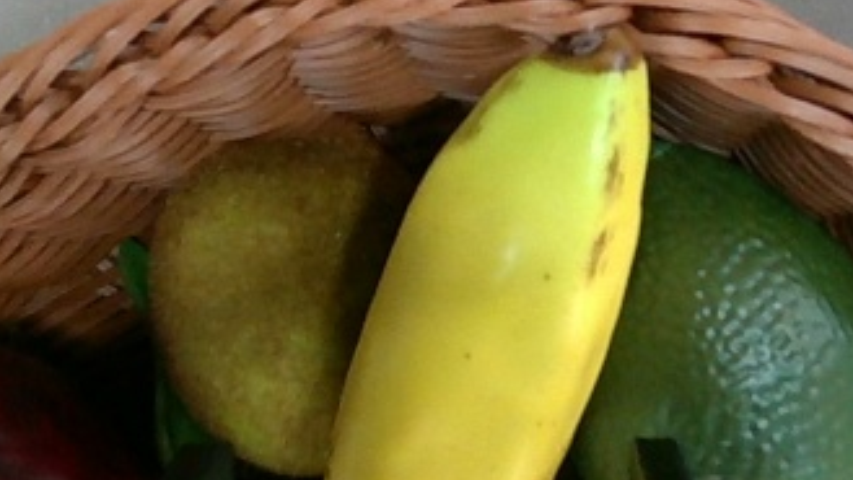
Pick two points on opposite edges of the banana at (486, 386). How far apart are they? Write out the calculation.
True span ≈ 3.5 cm
Opposite edges: (356, 357), (581, 407)
Span in pixels = √((581 − 356)² + (407 − 357)²) = 230 px
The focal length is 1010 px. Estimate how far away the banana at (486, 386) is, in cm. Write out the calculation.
Depth = focal length × true span ÷ span in pixels = 1010 × 3.5 ÷ 230 = 15.4 cm
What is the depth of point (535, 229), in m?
0.143
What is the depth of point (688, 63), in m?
0.159
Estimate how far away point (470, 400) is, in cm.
14.6
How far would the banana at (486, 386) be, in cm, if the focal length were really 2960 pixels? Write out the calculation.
Depth = focal length × true span ÷ span in pixels = 2960 × 3.5 ÷ 230 = 45.0 cm
